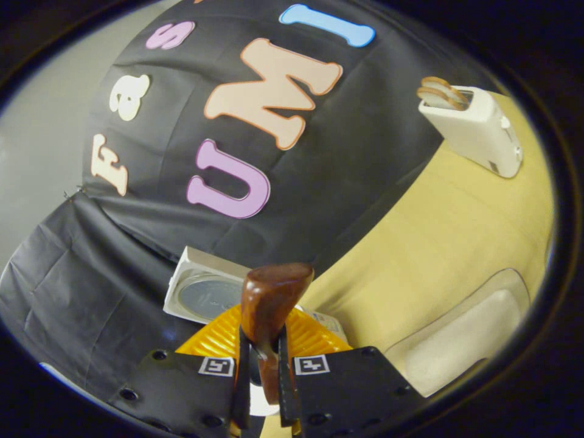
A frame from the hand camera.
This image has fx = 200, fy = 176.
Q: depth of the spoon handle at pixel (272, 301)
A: Close to 76 mm.
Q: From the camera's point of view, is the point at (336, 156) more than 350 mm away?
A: Yes
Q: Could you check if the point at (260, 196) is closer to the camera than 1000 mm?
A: Yes
